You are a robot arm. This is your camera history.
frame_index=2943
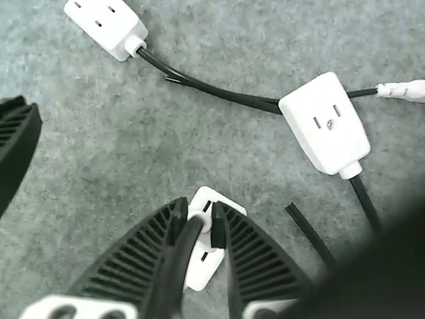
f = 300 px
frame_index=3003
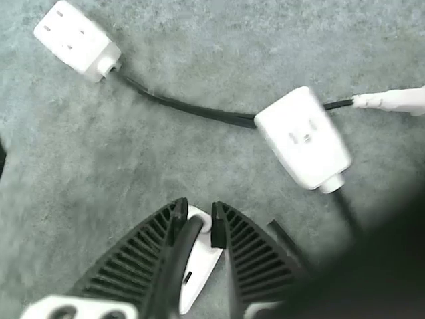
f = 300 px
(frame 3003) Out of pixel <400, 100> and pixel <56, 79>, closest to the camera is pixel <400, 100>.
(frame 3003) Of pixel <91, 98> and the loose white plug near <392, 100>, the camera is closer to the loose white plug near <392, 100>.
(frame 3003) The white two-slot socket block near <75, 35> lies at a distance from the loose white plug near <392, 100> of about 188 mm.
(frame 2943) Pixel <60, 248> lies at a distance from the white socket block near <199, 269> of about 90 mm.
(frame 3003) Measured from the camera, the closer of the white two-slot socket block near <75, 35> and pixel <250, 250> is pixel <250, 250>.
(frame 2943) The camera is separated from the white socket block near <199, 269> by 155 mm.
